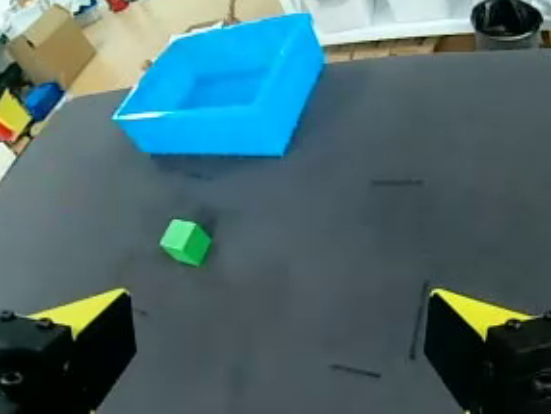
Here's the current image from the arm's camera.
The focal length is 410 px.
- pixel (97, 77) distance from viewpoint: 268.3 centimeters
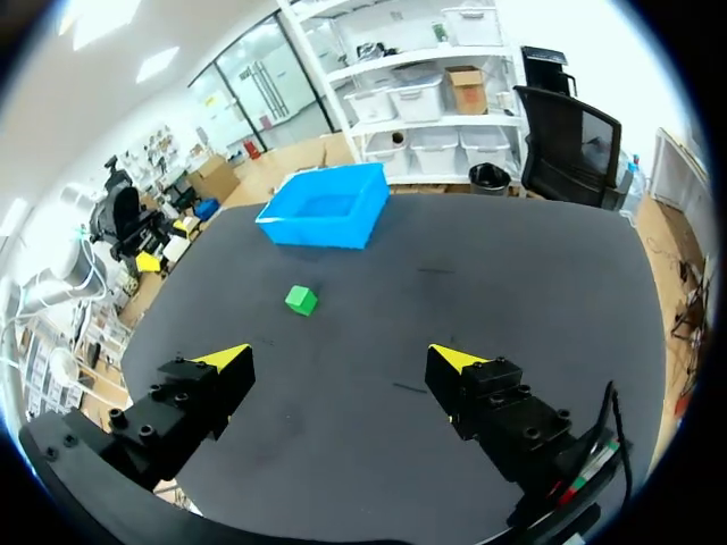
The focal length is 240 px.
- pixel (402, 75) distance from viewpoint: 109.6 centimeters
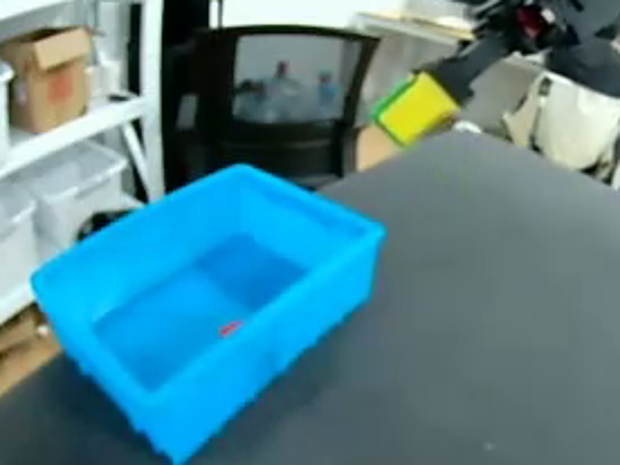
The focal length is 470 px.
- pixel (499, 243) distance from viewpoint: 50.1 centimeters
